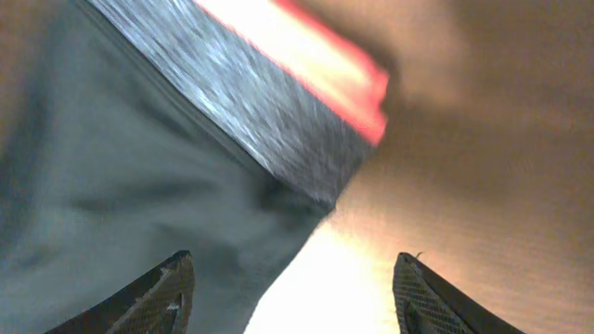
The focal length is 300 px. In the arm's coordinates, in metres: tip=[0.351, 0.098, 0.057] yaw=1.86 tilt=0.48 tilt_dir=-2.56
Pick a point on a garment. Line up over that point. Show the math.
Garment: pixel (180, 151)
Going straight down, the gripper lands at: (314, 234)
Error right in the picture ≈ -0.082 m
Error up in the picture ≈ 0.045 m
Picture right, in the arm's axes = (cos(yaw), sin(yaw)) = (cos(1.86), sin(1.86)) = (-0.285, 0.958)
Picture up, in the arm's axes = (-sin(yaw), cos(yaw)) = (-0.958, -0.285)
Move = error right × picture right + error up × picture up = -0.082 × (-0.285, 0.958) + 0.045 × (-0.958, -0.285) = (-0.020, -0.091) m
Target = tip + move = (0.351, 0.098) + (-0.020, -0.091) = (0.331, 0.007) m
Length of the move = √((-0.020)² + (-0.091)²) = 0.093 m
Lined up before moving (within 0.02 m)? 0.093 ≥ 0.02, so no
